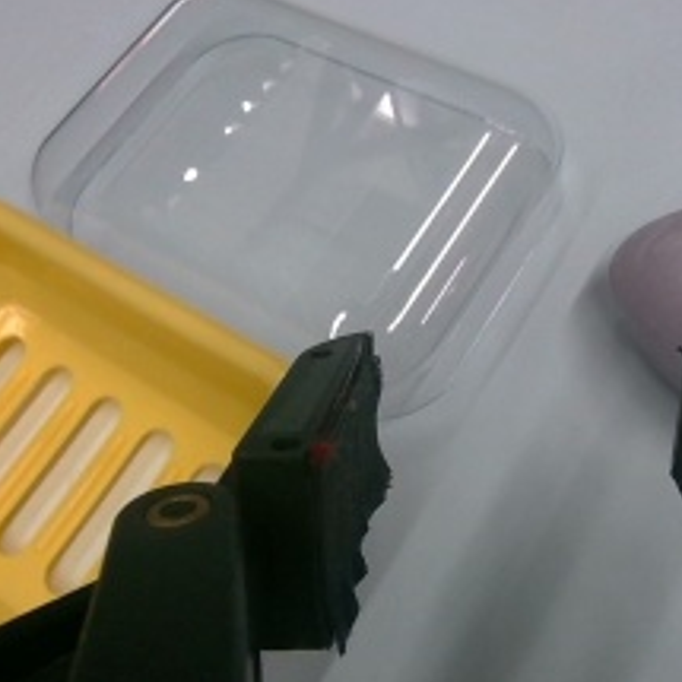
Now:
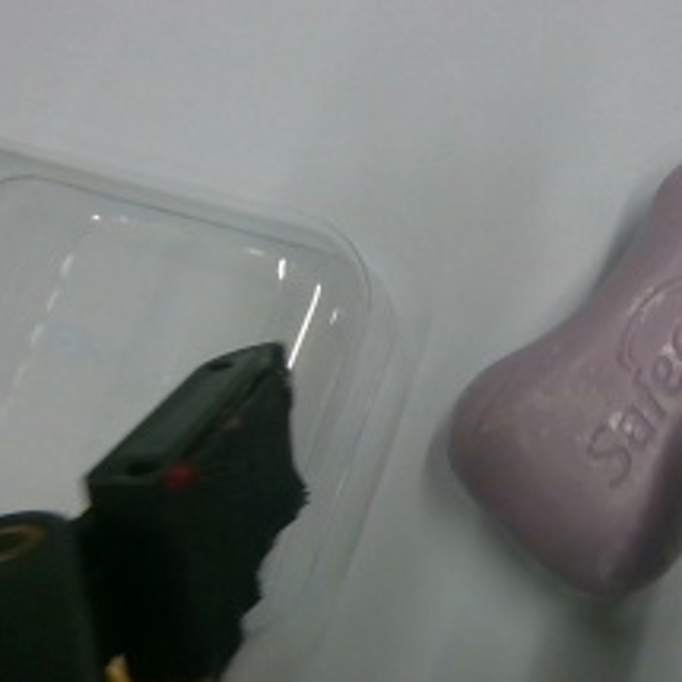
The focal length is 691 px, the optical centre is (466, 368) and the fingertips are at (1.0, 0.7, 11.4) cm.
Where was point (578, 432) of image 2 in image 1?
out of view
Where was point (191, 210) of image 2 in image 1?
[410, 74]
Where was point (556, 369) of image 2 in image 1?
out of view
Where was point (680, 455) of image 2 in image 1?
out of view
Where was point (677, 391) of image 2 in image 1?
out of view
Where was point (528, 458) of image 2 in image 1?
out of view
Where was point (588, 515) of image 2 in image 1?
out of view
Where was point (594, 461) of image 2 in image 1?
out of view
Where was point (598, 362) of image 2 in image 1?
out of view
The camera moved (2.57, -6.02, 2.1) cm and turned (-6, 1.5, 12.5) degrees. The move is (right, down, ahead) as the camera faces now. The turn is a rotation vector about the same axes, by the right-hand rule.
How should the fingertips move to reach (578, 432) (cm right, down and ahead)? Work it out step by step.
Match in image 1: out of view, so can't triangulate
Depth ~ 12.0 cm
Right of the camera = (x - centre x) * depth / focal length = (578 - 466) * 12.0 / 691 = 1.9 cm
Down from the camera = (y - centre y) * depth / focal length = (432 - 368) * 12.0 / 691 = 1.1 cm
Offset = (right, down, depth) - fingertips = (1.9, 1.1, 12.0) - (1.0, 0.7, 11.4) = (0.9, 0.4, 0.6) cm
Between the fingers? maybe
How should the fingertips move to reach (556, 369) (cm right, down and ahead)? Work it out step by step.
Match in image 1: out of view, so can't triangulate
Depth ~ 12.4 cm
Right of the camera = (x - centre x) * depth / focal length = (556 - 466) * 12.4 / 691 = 1.6 cm
Down from the camera = (y - centre y) * depth / focal length = (369 - 368) * 12.4 / 691 = 0.0 cm
Offset = (right, down, depth) - fingertips = (1.6, 0.0, 12.4) - (1.0, 0.7, 11.4) = (0.6, -0.7, 1.0) cm
Between the fingers? maybe
